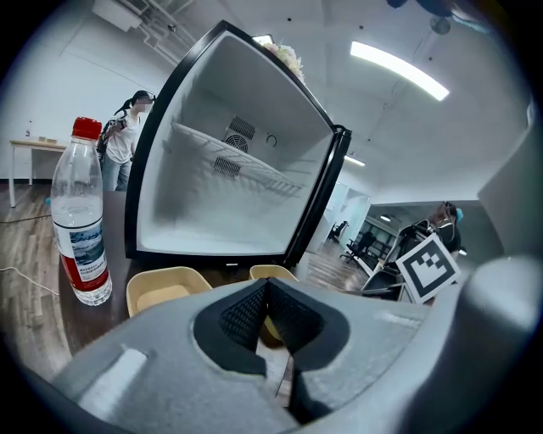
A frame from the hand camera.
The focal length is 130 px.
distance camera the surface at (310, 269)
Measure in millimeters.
2193
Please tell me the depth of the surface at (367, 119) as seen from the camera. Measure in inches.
95.2
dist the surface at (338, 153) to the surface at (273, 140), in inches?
9.9
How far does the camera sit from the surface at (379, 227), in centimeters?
423.8
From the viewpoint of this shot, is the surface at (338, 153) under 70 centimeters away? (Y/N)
Y
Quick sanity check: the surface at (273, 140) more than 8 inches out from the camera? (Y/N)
Y
